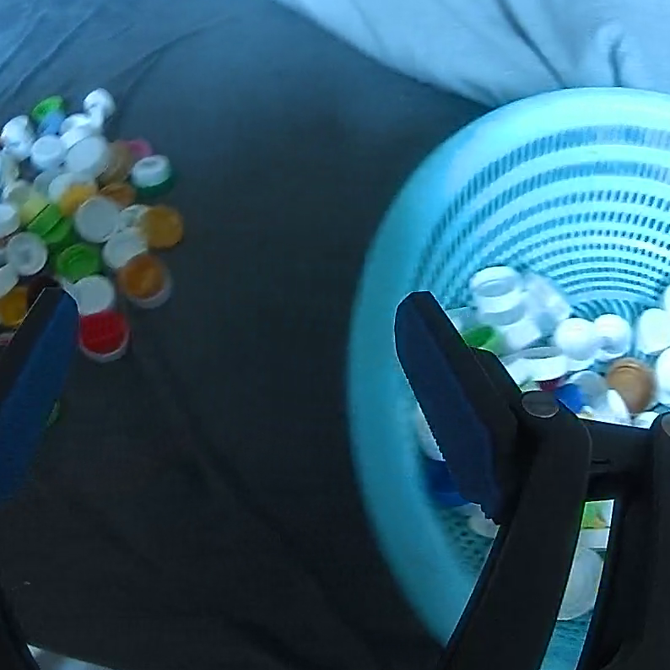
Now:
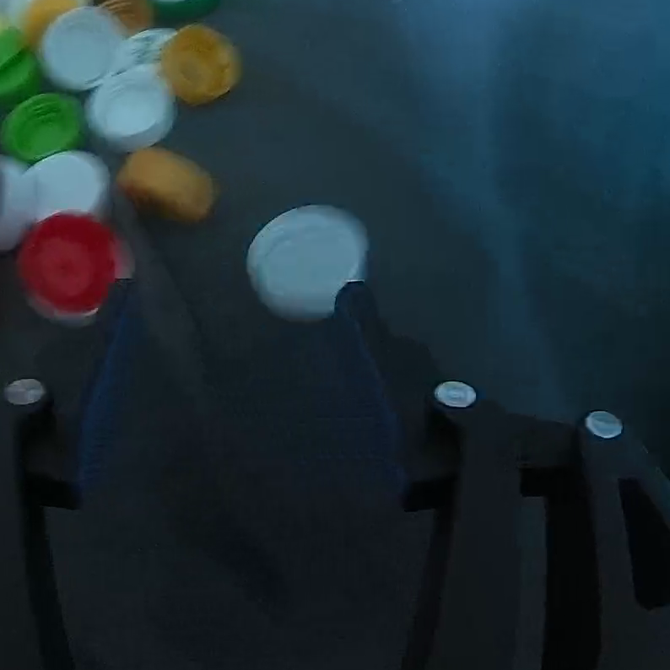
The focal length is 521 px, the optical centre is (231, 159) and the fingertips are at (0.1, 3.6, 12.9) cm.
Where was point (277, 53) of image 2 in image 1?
[206, 217]
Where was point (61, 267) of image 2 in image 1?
[96, 333]
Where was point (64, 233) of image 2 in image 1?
[97, 316]
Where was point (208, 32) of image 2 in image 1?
[167, 208]
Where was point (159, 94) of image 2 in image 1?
[142, 243]
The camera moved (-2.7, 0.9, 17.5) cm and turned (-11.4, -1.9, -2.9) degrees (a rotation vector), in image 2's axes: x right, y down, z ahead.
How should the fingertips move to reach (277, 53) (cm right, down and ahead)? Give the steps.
In image 1: (206, 217)
Lens distortion: small
With the camera's turn undone = (206, 217) rotated by (11.4, 1.9, 2.9) degrees = (223, 112)
Parallax in y = 112 - 53 = 59 px
Pixels from centre = 112 - 159 = -47 px
Depth = (focal length · move down - pixels from centre · move ahead) / parallax = (521 · 0.9 - (-47) · 17.5) / 59 = (468.9 - (-822.5)) / 59 = 1291.4 / 59 = 21.9 cm
Right of the camera = (x - centre x) · depth / focal length = (277 - 231) · 21.9 / 521 = 1.9 cm
Down from the camera = (y - centre y) · depth / focal length = (53 - 159) · 21.9 / 521 = -4.5 cm
From the fingertips = (right, down, depth) - fingertips = (1.9, -4.5, 21.9) - (0.1, 3.6, 12.9) = (1.8, -8.1, 9.0) cm
Is that point where the fingertips would close? no
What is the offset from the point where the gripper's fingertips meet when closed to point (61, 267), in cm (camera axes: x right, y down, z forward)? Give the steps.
In image 1: (96, 333)
Lens distortion: too large to triangulate
Depth by eye ≈ 14.8 cm
Right of the camera ≈ -5.1 cm
Down from the camera ≈ 3.2 cm
From the fingertips = (right, down, depth) - fingertips = (-5.1, 3.2, 14.8) - (0.1, 3.6, 12.9) = (-5.2, -0.4, 1.9) cm
Is that point where the fingertips would close? no
